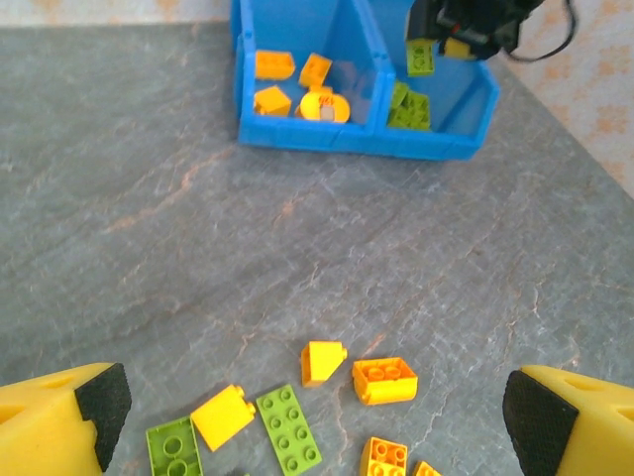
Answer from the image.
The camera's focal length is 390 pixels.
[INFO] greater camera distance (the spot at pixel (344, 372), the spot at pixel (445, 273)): The spot at pixel (445, 273)
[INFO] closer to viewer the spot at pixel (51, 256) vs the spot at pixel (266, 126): The spot at pixel (51, 256)
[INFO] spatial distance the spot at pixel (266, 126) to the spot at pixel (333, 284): 18.0 cm
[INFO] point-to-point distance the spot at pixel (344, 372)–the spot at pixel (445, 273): 17.3 cm
